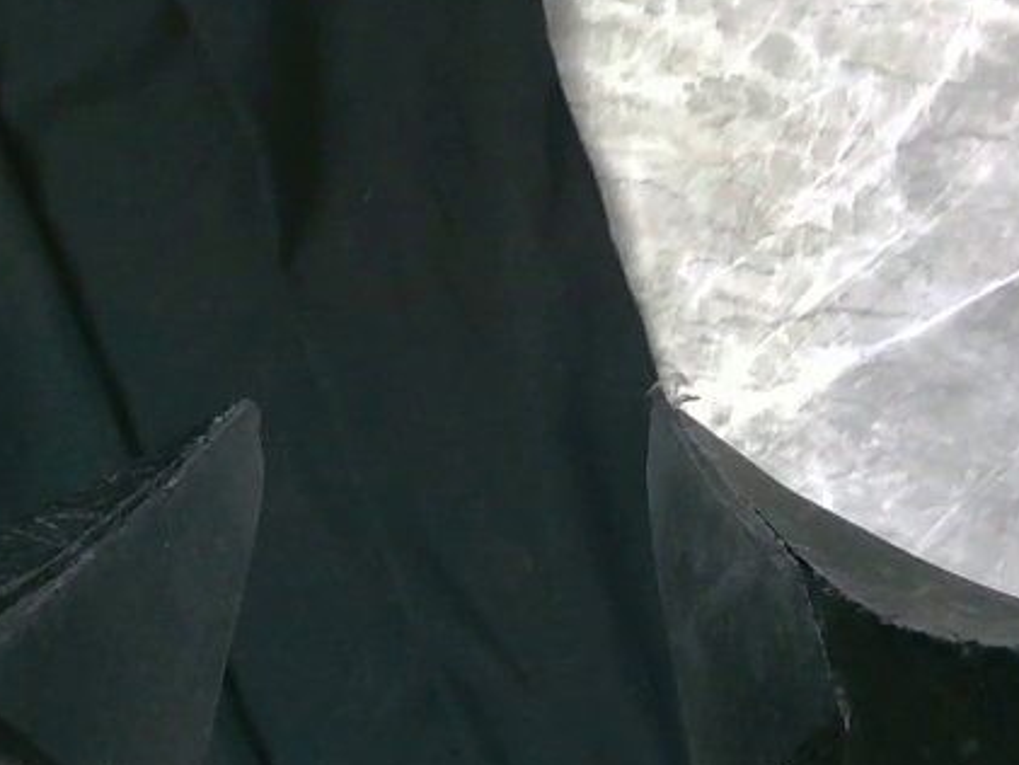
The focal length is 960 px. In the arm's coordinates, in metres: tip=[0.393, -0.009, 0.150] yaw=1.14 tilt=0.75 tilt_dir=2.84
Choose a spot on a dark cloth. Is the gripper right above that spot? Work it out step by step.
Dark cloth: at (122, 71)
Spot straight below the gripper: (523, 313)
Offset right in the picture ≈ -0.121 m
Offset up in the picture ≈ 0.071 m
Picture right, in the arm's axes = (cos(yaw), sin(yaw)) = (cos(1.14), sin(1.14)) = (0.418, 0.909)
Picture up, in the arm's axes = (-sin(yaw), cos(yaw)) = (-0.909, 0.418)
Move = offset right × picture right + offset up × picture up = -0.121 × (0.418, 0.909) + 0.071 × (-0.909, 0.418) = (-0.115, -0.080) m
New position = tip + move = (0.393, -0.009) + (-0.115, -0.080) = (0.278, -0.089) m
Distance to move = √((-0.115)² + (-0.080)²) = 0.140 m
Lined up (within 0.02 m)? 0.140 ≥ 0.02, so no
